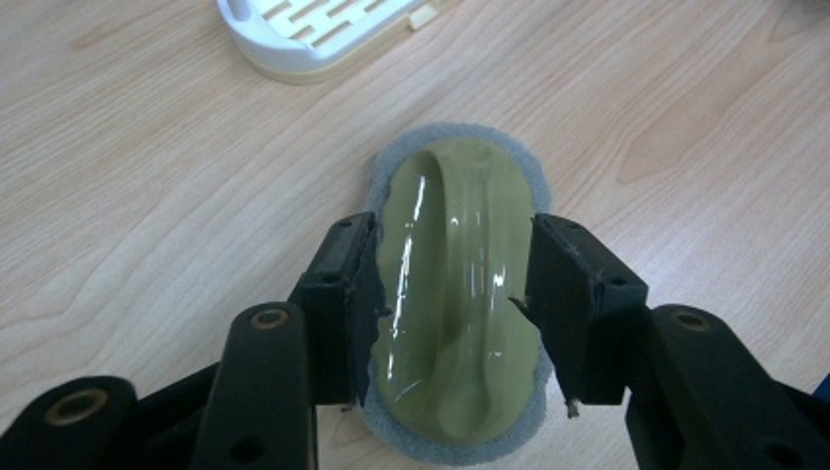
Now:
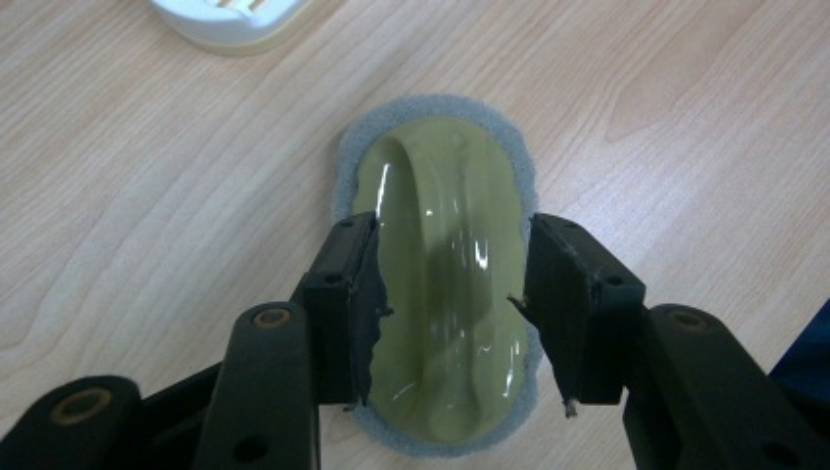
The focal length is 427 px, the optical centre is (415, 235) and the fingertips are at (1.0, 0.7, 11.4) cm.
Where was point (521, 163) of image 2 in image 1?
[538, 188]
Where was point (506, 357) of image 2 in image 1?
[516, 364]
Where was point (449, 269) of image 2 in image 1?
[467, 276]
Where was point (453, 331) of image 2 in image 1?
[465, 335]
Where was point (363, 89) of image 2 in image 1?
[400, 119]
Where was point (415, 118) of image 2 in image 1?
[446, 140]
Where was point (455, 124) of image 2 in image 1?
[480, 146]
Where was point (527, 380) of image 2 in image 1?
[536, 393]
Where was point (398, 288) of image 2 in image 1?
[418, 293]
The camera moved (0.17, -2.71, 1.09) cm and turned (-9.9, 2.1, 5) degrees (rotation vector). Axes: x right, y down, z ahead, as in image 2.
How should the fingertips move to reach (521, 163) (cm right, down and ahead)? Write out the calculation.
In image 1: (538, 188)
Lens distortion: small
Corrected for the turn = (538, 188) rotated by (9.9, -2.1, -5) degrees = (517, 102)
Disparity in y = 102 − 163 = -61 px
Pixels from centre = 102 − 235 = -133 px
Depth = (focal length × move down − pixels from centre × move ahead) / disparity = (427 × (-2.71) − (-133) × 1.09) / (-61) = (-1157.17 − (-144.97)) / (-61) = -1012.2 / (-61) = 16.6 cm
Right of the camera = (x − centre x) × depth / focal length = (521 − 415) × 16.6 / 427 = 4.1 cm
Down from the camera = (y − centre y) × depth / focal length = (163 − 235) × 16.6 / 427 = -2.8 cm
Offset = (right, down, depth) − fingertips = (4.1, -2.8, 16.6) − (1.0, 0.7, 11.4) = (3.1, -3.5, 5.2) cm
If I closed now, would that point be between the fingertips? no
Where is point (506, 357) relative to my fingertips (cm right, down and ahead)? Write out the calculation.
In image 1: (516, 364)
Lens distortion: small
Corrected for the turn = (516, 364) rotated by (9.9, -2.1, -5) degrees = (504, 278)
Disparity in y = 278 − 357 = -79 px
Pixels from centre = 278 − 235 = 43 px
Depth = (focal length × move down − pixels from centre × move ahead) / disparity = (427 × (-2.71) − 43 × 1.09) / (-79) = (-1157.17 − 46.87) / (-79) = -1204.04 / (-79) = 15.2 cm
Right of the camera = (x − centre x) × depth / focal length = (506 − 415) × 15.2 / 427 = 3.2 cm
Down from the camera = (y − centre y) × depth / focal length = (357 − 235) × 15.2 / 427 = 4.3 cm
Offset = (right, down, depth) − fingertips = (3.2, 4.3, 15.2) − (1.0, 0.7, 11.4) = (2.2, 3.6, 3.8) cm
If I closed now, would that point be between the fingertips? no
